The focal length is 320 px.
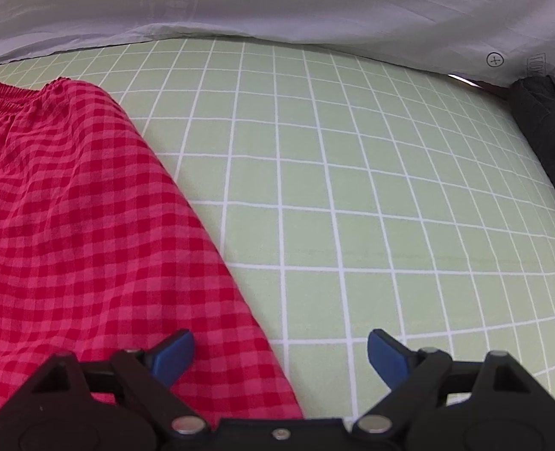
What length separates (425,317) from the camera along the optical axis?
18.9 centimetres

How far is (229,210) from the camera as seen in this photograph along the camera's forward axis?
21.1cm

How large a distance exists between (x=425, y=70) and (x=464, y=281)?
0.34 meters

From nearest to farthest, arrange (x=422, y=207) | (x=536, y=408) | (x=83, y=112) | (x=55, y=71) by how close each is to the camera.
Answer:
(x=536, y=408), (x=83, y=112), (x=422, y=207), (x=55, y=71)

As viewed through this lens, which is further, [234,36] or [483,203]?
[234,36]

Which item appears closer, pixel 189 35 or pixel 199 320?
pixel 199 320

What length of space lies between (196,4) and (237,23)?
6.1 cm

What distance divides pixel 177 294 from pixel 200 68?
0.866ft

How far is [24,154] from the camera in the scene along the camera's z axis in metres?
0.18

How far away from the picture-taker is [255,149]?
24.7 cm

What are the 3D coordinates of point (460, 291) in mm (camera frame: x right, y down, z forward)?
(137, 46, 205)

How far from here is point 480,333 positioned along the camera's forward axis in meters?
0.19

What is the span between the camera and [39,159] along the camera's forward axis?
17.7 centimetres

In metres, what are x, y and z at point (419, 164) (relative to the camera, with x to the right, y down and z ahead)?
(0.132, -0.059, 0.274)

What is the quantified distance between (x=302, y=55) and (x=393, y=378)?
0.38 meters

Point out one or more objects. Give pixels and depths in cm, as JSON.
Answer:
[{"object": "red checked shorts", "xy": [63, 236], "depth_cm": 16.2}]

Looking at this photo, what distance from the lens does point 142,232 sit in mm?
173

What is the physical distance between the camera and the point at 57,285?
151 mm
